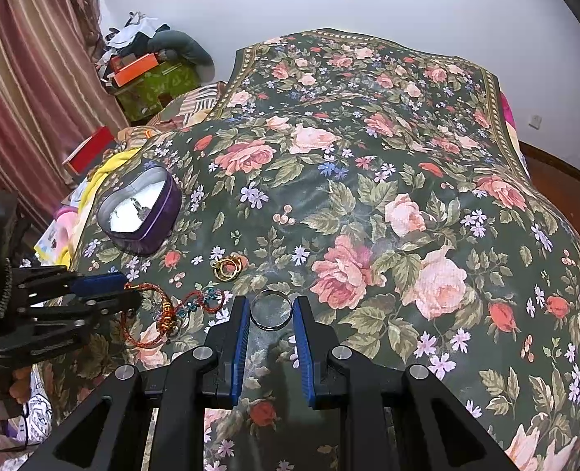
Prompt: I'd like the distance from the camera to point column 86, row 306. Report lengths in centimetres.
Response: Maybe 13.5 centimetres.

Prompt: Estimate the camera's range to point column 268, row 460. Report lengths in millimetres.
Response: Maybe 99 millimetres.

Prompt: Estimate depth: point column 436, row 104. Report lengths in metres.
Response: 0.452 metres from the camera.

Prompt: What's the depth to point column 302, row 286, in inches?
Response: I'd say 7.2 inches.

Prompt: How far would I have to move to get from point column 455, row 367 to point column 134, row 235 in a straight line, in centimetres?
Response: Roughly 25.5 centimetres.

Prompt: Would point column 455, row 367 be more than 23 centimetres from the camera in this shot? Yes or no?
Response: No.

